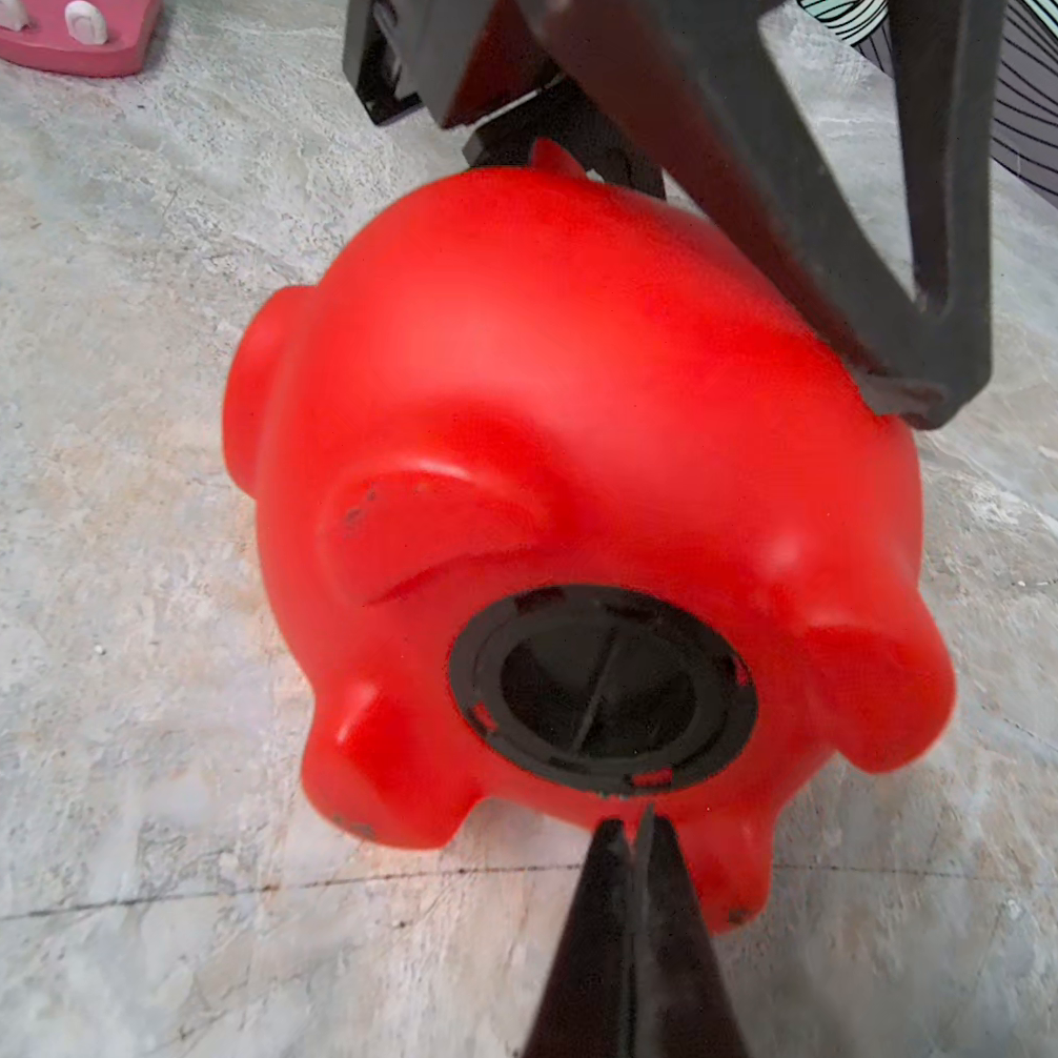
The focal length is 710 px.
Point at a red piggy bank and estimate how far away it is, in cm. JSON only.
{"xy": [577, 477], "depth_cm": 8.4}
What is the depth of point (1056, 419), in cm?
30.5
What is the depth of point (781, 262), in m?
0.089
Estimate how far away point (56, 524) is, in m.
0.155
